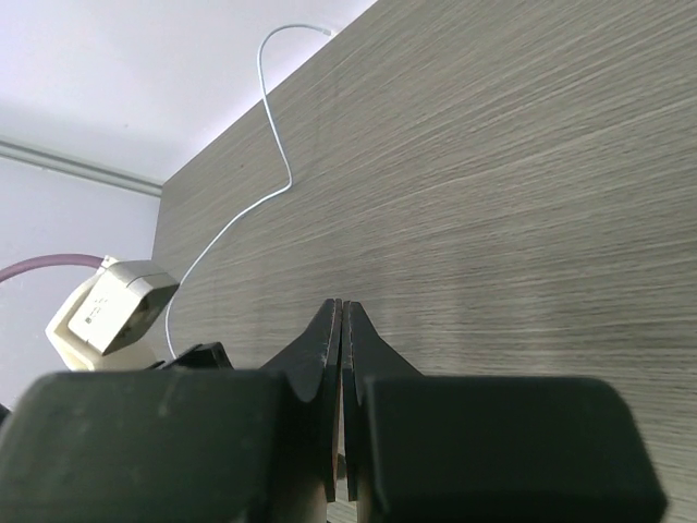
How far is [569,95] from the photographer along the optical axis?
228 millimetres

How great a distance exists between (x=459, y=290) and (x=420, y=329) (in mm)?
38

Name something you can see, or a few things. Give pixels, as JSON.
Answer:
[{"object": "thin white cable", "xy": [239, 216]}]

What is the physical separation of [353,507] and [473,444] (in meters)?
0.062

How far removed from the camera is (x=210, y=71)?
1.649 feet

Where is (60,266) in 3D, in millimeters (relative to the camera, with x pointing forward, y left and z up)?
(767, 526, -10)

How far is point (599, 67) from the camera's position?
0.219 m

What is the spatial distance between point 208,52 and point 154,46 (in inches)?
2.34

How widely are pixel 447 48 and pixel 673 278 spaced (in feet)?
0.708

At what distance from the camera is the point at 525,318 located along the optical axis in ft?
0.740

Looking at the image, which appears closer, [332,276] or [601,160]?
[601,160]

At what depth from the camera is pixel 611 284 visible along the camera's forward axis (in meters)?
0.196

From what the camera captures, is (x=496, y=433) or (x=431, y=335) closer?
(x=496, y=433)

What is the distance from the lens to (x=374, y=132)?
1.164 ft

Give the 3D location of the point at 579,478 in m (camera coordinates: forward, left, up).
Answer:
(0.029, -0.016, -0.015)

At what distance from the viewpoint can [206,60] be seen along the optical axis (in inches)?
19.12

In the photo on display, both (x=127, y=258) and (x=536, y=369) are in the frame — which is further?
(x=127, y=258)

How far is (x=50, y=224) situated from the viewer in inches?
30.11
